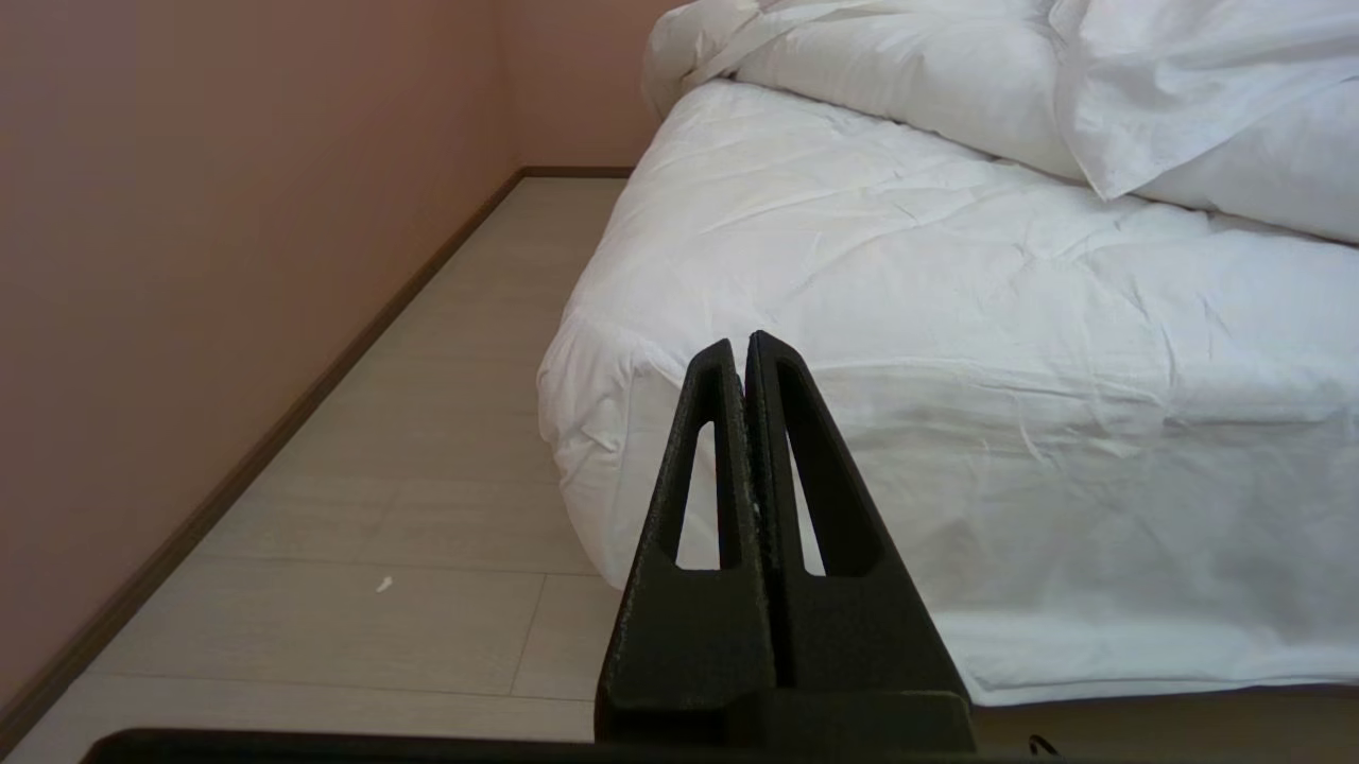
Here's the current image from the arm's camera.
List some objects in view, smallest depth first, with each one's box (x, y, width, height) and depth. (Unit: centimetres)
white duvet: [539, 0, 820, 705], 45.2 cm
white duvet: [647, 0, 712, 243], 54.4 cm

